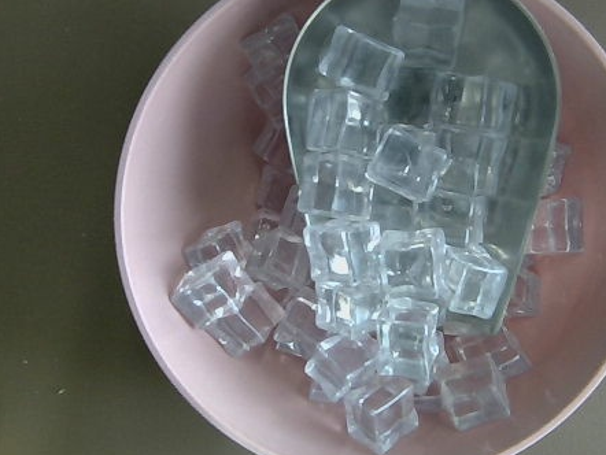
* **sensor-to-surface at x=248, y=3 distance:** 23.8 cm
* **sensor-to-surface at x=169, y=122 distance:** 25.2 cm
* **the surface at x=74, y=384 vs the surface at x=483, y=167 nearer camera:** The surface at x=483, y=167
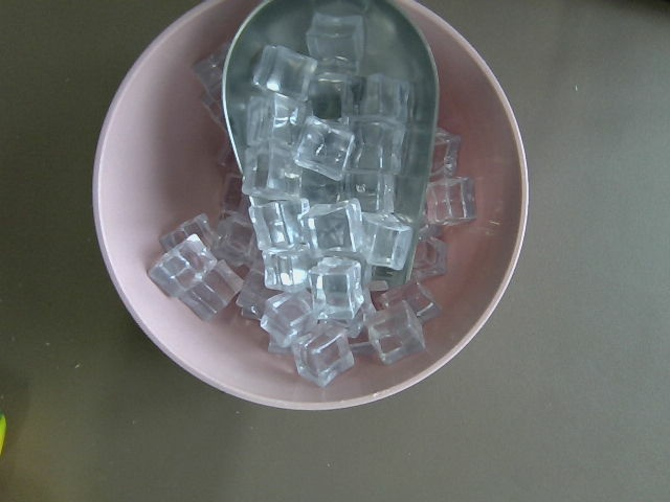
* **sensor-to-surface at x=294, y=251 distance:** 23.5 cm
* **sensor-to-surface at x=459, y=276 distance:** 26.8 cm
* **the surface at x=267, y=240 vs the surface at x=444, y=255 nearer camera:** The surface at x=267, y=240
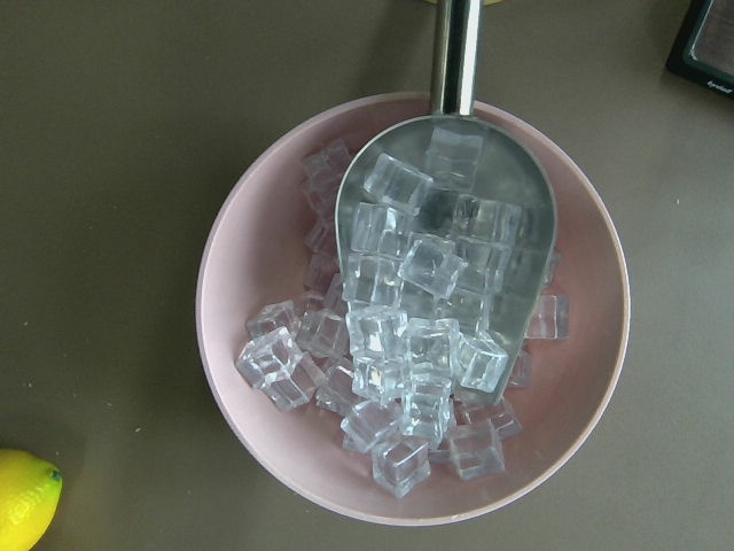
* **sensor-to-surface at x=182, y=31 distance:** 33.4 cm
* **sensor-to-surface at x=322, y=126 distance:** 24.6 cm
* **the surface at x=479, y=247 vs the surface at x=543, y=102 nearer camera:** The surface at x=479, y=247
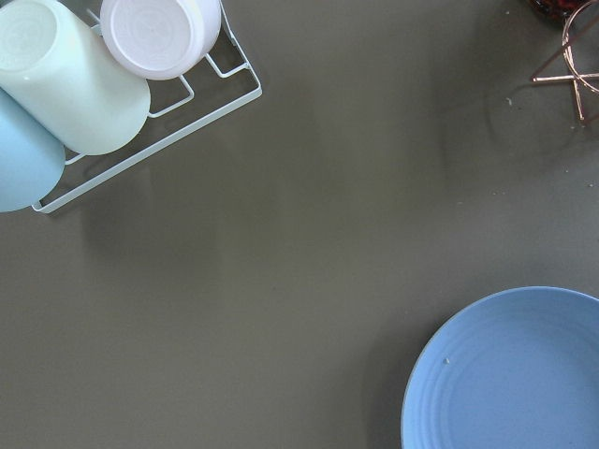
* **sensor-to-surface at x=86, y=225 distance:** 39.8 cm
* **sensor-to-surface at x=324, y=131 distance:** 40.5 cm
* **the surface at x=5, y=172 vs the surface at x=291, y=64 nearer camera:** The surface at x=5, y=172
